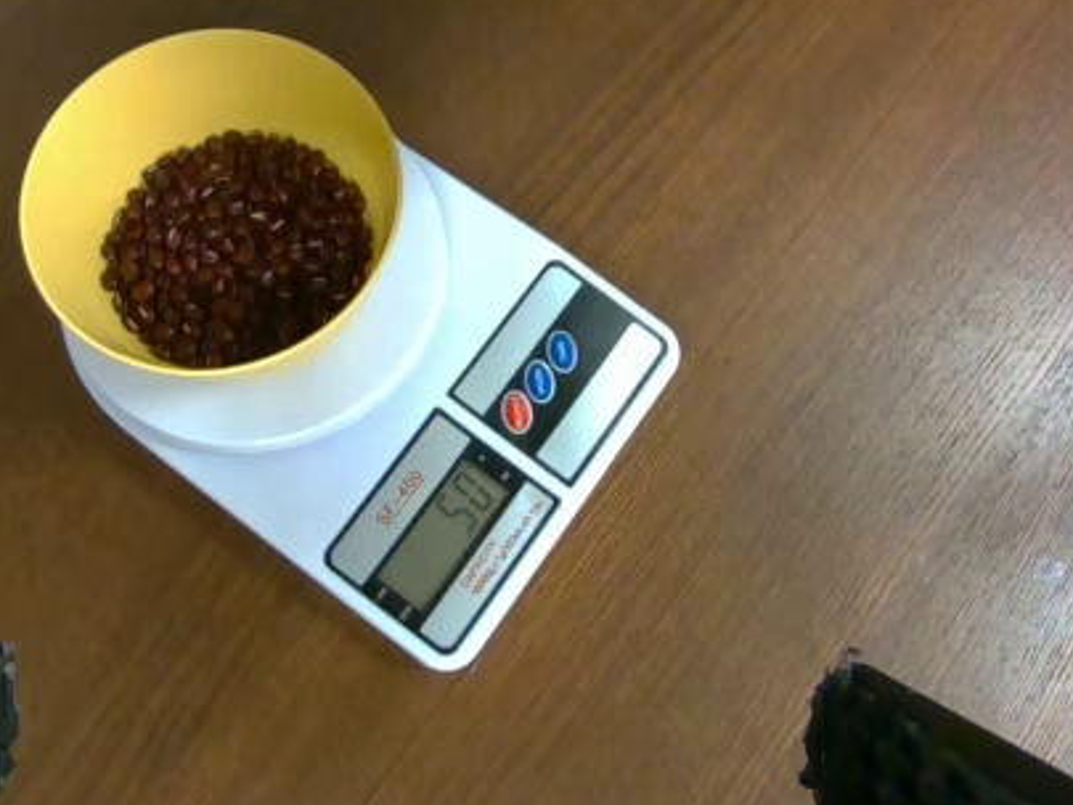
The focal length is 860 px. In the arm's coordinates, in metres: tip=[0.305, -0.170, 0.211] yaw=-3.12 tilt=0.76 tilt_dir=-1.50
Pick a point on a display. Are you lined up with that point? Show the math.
Display: at (462, 512)
Going straight down, the gripper lands at: (450, 681)
Gap right in the picture ~ 0.004 m
Gap up in the picture ~ 0.057 m
Picture right, in the arm's axes = (cos(yaw), sin(yaw)) = (cos(-3.12), sin(-3.12)) = (-1.000, -0.022)
Picture up, in the arm's axes = (-sin(yaw), cos(yaw)) = (0.022, -1.000)
Move = gap right * picture right + gap up * picture up = 0.004 * (-1.000, -0.022) + 0.057 * (0.022, -1.000) = (-0.003, -0.057) m
Target = tip + move = (0.305, -0.170) + (-0.003, -0.057) = (0.302, -0.227) m
Length of the move = sqrt((-0.003)**2 + (-0.057)**2) = 0.057 m
Lined up (within 0.02 m)? 0.057 >= 0.02, so no
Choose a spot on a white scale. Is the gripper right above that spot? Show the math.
White scale: at (409, 451)
Going straight down, the gripper lands at: (450, 681)
Gap right in the picture ~ -0.014 m
Gap up in the picture ~ 0.078 m
Picture right, in the arm's axes = (cos(yaw), sin(yaw)) = (cos(-3.12), sin(-3.12)) = (-1.000, -0.022)
Picture up, in the arm's axes = (-sin(yaw), cos(yaw)) = (0.022, -1.000)
Move = gap right * picture right + gap up * picture up = -0.014 * (-1.000, -0.022) + 0.078 * (0.022, -1.000) = (0.016, -0.078) m
Target = tip + move = (0.305, -0.170) + (0.016, -0.078) = (0.321, -0.248) m
Length of the move = sqrt(0.016**2 + (-0.078)**2) = 0.080 m
Lined up (within 0.02 m)? 0.080 >= 0.02, so no
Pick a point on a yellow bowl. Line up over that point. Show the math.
Yellow bowl: at (215, 80)
Going straight down, the gripper lands at: (450, 681)
Gap right in the picture ~ -0.080 m
Gap up in the picture ~ 0.199 m
Picture right, in the arm's axes = (cos(yaw), sin(yaw)) = (cos(-3.12), sin(-3.12)) = (-1.000, -0.022)
Picture up, in the arm's axes = (-sin(yaw), cos(yaw)) = (0.022, -1.000)
Move = gap right * picture right + gap up * picture up = -0.080 * (-1.000, -0.022) + 0.199 * (0.022, -1.000) = (0.084, -0.197) m
Target = tip + move = (0.305, -0.170) + (0.084, -0.197) = (0.389, -0.367) m
Length of the move = sqrt(0.084**2 + (-0.197)**2) = 0.214 m
Lined up to begin with (within 0.02 m)? 0.214 >= 0.02, so no
